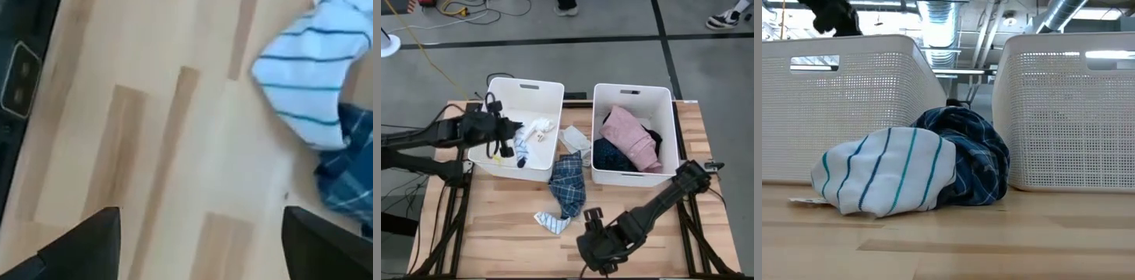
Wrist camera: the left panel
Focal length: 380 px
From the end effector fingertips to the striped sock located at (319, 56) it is 18.2 cm.
